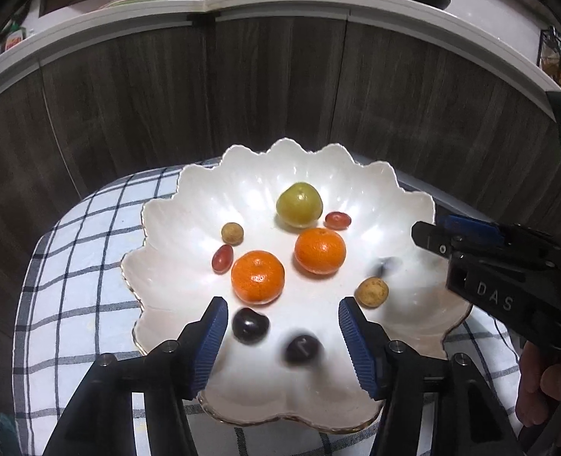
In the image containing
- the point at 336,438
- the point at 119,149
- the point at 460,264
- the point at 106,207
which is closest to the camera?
the point at 460,264

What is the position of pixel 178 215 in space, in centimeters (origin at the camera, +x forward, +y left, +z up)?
(21.1, 9.8, 1.3)

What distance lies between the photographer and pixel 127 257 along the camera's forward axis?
145mm

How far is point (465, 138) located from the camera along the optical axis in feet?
1.118

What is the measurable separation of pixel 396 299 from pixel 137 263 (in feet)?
0.729

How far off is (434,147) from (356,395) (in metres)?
0.485

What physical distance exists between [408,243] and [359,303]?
0.085 metres

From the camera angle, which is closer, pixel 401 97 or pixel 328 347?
pixel 328 347

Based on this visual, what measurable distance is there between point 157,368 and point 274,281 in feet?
0.411

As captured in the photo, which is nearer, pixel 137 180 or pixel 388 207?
pixel 388 207

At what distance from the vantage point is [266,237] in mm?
247

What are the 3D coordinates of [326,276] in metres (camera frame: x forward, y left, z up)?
(0.215, -0.043, -0.046)

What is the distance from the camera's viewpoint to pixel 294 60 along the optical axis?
0.429 meters

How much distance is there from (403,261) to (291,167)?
16.5 cm

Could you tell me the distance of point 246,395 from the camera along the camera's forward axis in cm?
10.9

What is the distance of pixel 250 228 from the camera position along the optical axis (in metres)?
0.255

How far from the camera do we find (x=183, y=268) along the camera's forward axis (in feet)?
0.644

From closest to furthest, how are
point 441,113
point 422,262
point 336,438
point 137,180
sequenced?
point 336,438 → point 422,262 → point 137,180 → point 441,113

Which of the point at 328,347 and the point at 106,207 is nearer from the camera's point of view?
the point at 328,347

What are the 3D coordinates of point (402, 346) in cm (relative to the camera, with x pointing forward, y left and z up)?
(7.1, -4.6, -4.3)

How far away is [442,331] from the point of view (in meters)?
0.125

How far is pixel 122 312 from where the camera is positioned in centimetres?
17.6

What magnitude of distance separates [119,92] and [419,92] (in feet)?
2.036
